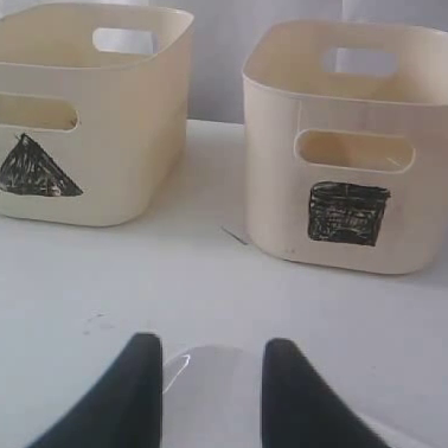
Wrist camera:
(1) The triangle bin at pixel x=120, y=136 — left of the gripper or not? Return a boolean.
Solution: true
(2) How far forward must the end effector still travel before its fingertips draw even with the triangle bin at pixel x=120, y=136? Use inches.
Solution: 14.4 in.
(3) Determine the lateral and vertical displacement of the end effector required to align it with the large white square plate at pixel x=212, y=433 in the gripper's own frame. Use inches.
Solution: It's 0.1 in right and 6.2 in down.
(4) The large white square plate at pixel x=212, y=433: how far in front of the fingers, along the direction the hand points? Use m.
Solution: About 0.167 m, forward only.
